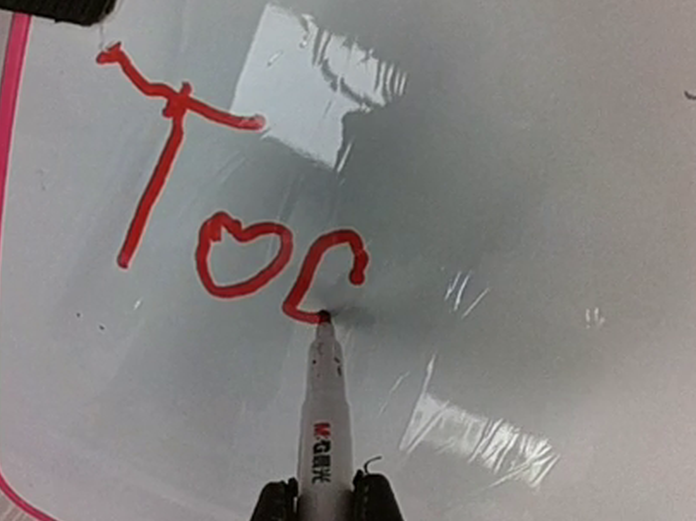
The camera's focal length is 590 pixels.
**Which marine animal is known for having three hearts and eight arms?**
The octopus

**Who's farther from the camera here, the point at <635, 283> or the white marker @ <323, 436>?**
the point at <635, 283>

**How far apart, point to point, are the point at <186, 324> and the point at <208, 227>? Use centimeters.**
around 3.3 centimetres

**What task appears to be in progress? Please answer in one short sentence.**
The gripper appears to be writing letters on a whiteboard with a red-ink marker.

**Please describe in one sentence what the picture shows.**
A black gripper holds a white marker against a glossy white board with a pink edge, on which red letter-like strokes have been drawn.

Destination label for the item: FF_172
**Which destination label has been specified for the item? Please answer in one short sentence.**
The specified destination label is FF_172.

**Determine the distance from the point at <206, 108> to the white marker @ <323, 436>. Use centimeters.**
around 8.7 centimetres

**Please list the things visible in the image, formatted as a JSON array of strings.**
["whiteboard with pink edge", "white marker", "black gripper fingers", "red handwritten strokes", "black object at the top left corner"]

